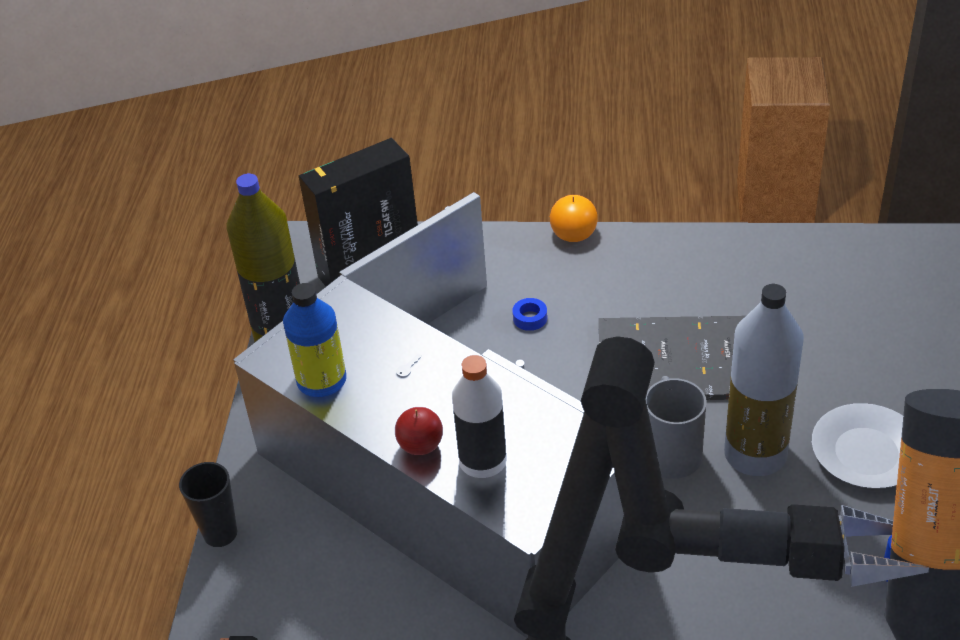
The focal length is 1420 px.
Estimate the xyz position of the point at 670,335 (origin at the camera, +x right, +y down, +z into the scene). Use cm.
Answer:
(29.0, 2.4, 216.0)

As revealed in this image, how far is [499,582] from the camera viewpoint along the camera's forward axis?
1.767 meters

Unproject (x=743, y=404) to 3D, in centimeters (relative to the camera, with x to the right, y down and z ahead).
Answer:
(35.0, 11.2, 188.6)

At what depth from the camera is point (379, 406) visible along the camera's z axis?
1851 millimetres

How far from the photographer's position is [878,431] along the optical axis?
2.010 meters

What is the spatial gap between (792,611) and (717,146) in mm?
2207

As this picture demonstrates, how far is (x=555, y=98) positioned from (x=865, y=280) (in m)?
1.931

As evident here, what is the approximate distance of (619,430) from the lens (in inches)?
54.00

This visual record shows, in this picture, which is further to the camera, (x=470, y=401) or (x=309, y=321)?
(x=309, y=321)

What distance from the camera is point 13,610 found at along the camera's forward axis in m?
2.897

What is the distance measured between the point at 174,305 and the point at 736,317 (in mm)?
1768

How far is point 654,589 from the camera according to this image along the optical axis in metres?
1.849

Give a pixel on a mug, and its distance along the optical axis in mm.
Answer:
(677,436), 1915 mm

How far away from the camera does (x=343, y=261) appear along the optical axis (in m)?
2.249

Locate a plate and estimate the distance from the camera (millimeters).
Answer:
(860,444), 1995 millimeters

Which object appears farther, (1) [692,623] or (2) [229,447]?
(2) [229,447]

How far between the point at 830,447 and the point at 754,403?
0.188 metres

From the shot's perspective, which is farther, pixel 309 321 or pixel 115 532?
pixel 115 532

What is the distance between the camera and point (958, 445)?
1.341m
